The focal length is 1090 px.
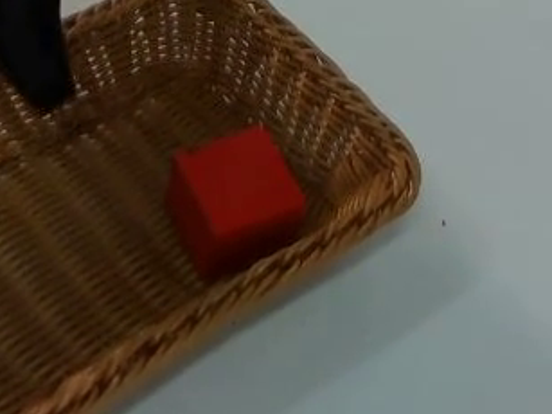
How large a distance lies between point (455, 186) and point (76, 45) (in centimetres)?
22.3

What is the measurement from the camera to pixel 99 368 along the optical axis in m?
0.46

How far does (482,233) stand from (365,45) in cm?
14.6

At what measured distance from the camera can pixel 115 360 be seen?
0.46 metres

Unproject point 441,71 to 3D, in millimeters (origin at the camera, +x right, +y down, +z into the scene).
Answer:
(99, -82, 674)

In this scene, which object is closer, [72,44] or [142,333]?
[142,333]

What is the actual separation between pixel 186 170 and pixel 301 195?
5.6 centimetres

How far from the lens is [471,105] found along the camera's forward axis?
661mm

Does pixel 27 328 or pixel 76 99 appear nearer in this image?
pixel 27 328

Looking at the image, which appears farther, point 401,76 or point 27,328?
point 401,76

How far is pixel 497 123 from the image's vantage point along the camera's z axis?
25.78 inches

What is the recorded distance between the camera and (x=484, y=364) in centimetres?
55.6

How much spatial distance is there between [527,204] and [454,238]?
52 millimetres

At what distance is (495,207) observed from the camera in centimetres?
61.7

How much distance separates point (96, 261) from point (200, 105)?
12.0 cm

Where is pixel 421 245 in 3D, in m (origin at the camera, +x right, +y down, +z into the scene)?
(0.078, 0.021, 0.594)

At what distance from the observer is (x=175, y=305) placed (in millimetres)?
536

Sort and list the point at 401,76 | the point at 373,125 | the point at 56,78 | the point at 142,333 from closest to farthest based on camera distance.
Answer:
1. the point at 142,333
2. the point at 56,78
3. the point at 373,125
4. the point at 401,76

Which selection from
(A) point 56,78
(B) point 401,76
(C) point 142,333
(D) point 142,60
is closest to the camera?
(C) point 142,333

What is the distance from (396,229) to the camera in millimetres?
599

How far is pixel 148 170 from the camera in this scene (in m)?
0.58

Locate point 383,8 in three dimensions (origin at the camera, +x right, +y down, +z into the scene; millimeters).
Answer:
(67, -125, 700)

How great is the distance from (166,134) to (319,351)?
14.9 centimetres
